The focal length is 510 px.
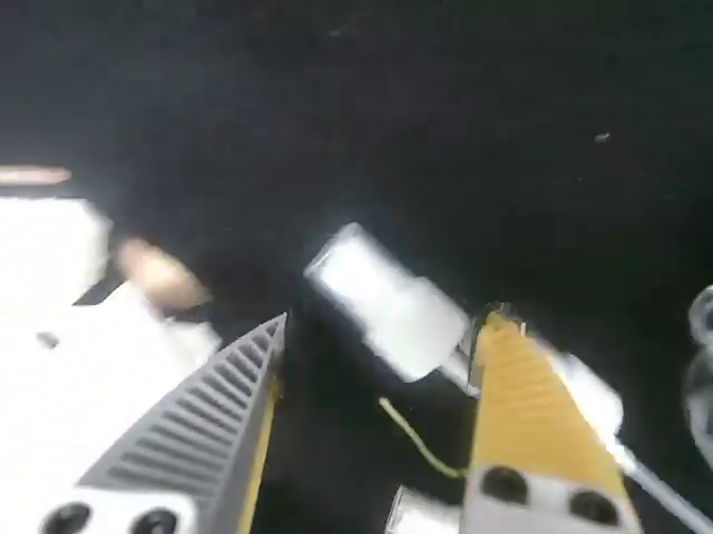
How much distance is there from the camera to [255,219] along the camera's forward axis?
0.15 m

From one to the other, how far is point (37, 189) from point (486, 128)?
0.14 metres

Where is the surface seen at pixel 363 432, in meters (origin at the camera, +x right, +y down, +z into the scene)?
(0.008, 0.065, 0.197)

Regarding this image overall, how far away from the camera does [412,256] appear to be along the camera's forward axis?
14.8 centimetres

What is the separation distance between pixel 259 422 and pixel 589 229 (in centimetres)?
9.4

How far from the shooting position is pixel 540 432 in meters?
0.09

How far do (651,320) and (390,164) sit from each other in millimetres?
84

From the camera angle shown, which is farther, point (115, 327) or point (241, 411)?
point (115, 327)

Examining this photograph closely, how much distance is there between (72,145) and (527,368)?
145 mm

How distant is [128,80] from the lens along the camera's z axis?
5.56 inches

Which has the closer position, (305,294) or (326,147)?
(326,147)

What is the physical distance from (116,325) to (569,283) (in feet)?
0.50

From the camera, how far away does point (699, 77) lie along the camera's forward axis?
107mm

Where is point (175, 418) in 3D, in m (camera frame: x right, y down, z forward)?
(-0.032, 0.029, 0.095)

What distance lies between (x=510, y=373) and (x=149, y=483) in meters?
0.07

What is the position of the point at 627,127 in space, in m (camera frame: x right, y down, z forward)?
(0.064, -0.031, 0.116)

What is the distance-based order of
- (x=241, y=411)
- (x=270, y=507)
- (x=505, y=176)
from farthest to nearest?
1. (x=270, y=507)
2. (x=505, y=176)
3. (x=241, y=411)

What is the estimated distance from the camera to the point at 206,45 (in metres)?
0.13

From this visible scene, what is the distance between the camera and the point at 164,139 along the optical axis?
148 millimetres

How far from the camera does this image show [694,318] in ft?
0.43

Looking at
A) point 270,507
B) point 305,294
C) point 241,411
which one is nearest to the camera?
point 241,411

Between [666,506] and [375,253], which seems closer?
[375,253]

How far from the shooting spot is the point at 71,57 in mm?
142
